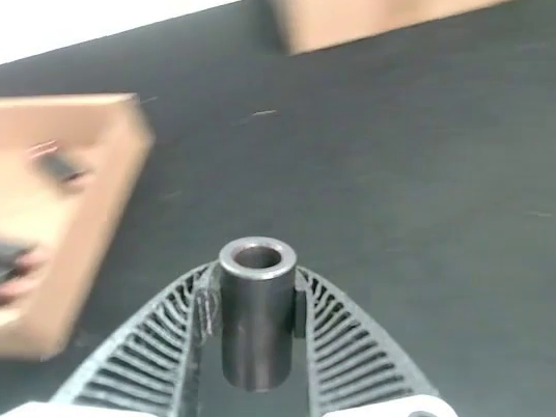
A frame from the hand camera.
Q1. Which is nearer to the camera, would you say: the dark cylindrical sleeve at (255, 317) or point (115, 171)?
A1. dark cylindrical sleeve at (255, 317)

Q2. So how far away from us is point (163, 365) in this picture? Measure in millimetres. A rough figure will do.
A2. 91

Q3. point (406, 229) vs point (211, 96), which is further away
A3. point (211, 96)

